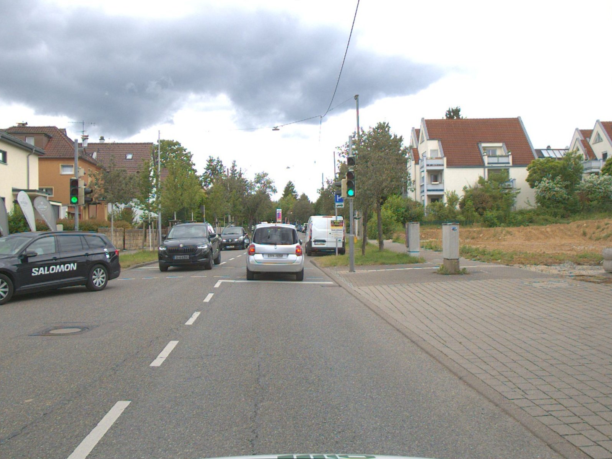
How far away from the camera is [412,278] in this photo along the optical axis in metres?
17.2

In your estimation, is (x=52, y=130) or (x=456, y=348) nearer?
(x=456, y=348)

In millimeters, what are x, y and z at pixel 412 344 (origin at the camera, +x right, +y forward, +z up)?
(1440, 8379, -1483)

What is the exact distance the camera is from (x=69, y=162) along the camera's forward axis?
51.2 metres

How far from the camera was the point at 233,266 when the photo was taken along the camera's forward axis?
2372 centimetres

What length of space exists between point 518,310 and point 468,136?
65.9 m

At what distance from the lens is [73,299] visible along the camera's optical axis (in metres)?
14.0

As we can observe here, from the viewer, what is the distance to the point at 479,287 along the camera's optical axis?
46.7 feet

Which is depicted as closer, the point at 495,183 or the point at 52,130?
the point at 52,130

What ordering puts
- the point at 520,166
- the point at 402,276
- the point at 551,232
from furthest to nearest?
the point at 520,166 > the point at 551,232 > the point at 402,276

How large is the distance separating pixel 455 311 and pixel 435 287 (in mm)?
3676

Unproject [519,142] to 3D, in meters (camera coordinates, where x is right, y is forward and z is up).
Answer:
(25.14, 73.09, 9.70)

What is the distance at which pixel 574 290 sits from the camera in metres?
13.1

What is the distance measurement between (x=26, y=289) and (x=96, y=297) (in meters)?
1.55

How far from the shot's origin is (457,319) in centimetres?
1027

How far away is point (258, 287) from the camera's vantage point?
16.1 metres

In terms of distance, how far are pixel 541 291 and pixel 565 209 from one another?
55367mm

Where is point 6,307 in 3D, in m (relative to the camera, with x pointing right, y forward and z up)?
(-6.22, 12.72, -1.55)

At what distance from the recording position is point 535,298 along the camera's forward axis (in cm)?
1237

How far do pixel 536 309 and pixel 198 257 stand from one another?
12.8 meters

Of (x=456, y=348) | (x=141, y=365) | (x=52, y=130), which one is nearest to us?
(x=141, y=365)

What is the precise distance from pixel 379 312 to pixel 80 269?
7460mm
